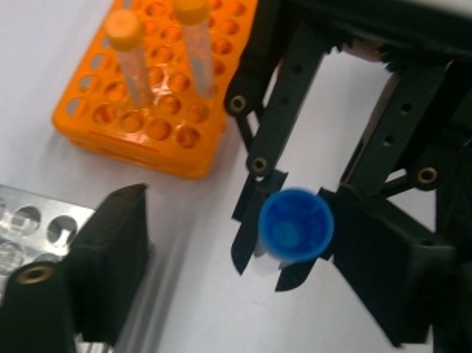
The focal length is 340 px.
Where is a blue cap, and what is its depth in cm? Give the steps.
Location: (296, 225)
Edges: (296, 188), (296, 262)
Size in pixels = 262 − 188 = 74 px
Actual size ≈ 2.4 cm
Distance = focal length × actual size ÷ size in pixels = 340 × 2.4 ÷ 74 = 11.0 cm
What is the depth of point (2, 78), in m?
0.32
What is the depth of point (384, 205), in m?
0.09
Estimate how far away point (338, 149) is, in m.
0.30
